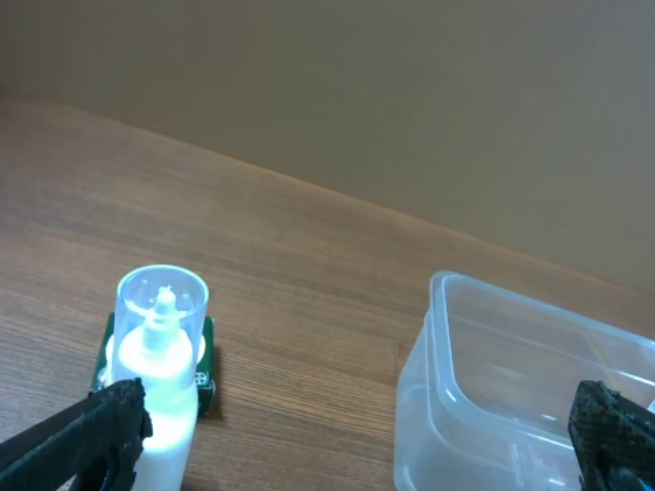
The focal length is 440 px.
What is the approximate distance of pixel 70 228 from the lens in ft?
1.290

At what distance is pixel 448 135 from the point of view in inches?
22.16

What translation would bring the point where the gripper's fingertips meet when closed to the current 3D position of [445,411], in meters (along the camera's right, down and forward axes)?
(0.052, 0.048, 0.120)

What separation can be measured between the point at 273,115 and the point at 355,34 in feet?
0.467

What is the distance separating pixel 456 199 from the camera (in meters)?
0.607

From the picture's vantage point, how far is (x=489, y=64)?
51.4 centimetres

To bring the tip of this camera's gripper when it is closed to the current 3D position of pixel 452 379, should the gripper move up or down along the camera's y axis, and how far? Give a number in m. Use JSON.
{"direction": "down", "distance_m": 0.034}

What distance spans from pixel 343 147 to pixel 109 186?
280 mm

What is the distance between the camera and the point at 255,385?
0.306 metres

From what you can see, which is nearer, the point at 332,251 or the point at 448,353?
the point at 448,353

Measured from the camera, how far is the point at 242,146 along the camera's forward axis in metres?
0.604

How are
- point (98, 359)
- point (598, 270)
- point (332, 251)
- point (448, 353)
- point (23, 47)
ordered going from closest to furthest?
point (448, 353)
point (98, 359)
point (332, 251)
point (23, 47)
point (598, 270)

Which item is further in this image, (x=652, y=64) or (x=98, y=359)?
(x=652, y=64)

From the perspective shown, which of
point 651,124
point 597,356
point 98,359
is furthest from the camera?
point 651,124

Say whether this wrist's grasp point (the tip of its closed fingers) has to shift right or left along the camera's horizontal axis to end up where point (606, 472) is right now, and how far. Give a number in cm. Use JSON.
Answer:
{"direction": "right", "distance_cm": 4.6}

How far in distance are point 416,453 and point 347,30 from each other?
0.457m

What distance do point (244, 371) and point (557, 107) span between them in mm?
481

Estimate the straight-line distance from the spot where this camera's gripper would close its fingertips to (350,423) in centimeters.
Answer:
22.1

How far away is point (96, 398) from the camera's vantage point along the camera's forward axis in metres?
0.084

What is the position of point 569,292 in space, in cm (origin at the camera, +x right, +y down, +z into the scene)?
(32.4, 6.3, 56.7)

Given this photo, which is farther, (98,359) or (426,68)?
(426,68)

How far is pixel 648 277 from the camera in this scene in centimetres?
63.3

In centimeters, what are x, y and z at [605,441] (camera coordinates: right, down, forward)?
(5.2, 3.7, 7.8)

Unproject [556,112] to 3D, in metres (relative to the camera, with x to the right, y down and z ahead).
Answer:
(0.286, -0.166, 0.531)

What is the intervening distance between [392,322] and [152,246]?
0.226 m

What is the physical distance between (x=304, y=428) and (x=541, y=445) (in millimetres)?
143

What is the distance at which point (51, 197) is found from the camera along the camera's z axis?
42.4cm
